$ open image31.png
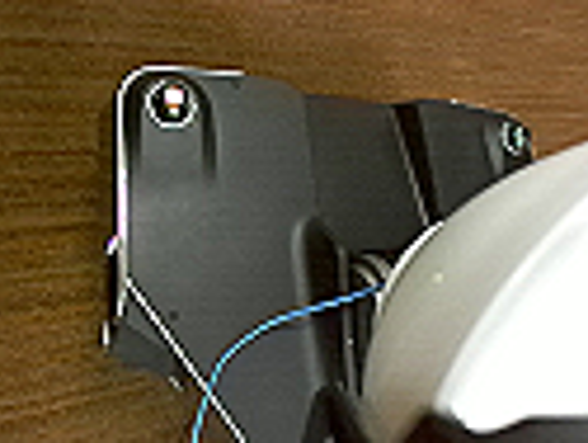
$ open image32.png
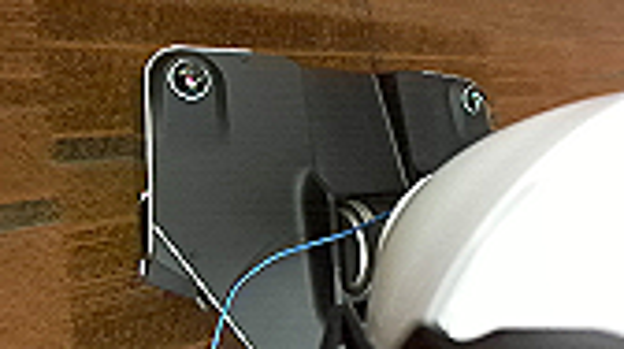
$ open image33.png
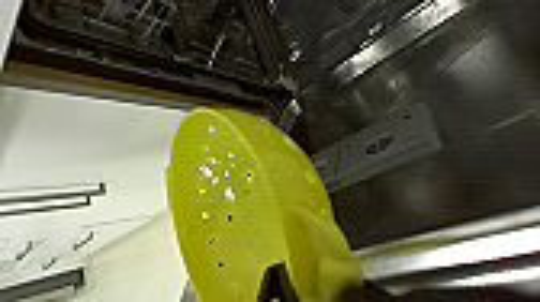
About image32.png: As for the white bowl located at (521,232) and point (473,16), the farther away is point (473,16).
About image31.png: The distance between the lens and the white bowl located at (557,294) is 15.2 cm.
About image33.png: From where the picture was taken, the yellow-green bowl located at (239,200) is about 21.2 cm away.
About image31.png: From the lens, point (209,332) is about 42.9 cm away.
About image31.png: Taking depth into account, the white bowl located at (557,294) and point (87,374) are 59.5 cm apart.
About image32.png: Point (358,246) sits 41.4 cm from the camera.
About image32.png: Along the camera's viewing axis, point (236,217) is 44.0 cm out.
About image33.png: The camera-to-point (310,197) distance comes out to 13.8 cm.
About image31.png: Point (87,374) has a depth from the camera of 57.7 cm.
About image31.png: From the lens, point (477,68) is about 95.8 cm away.
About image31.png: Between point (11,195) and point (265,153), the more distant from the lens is point (11,195).
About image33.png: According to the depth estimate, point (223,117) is 15.8 cm from the camera.
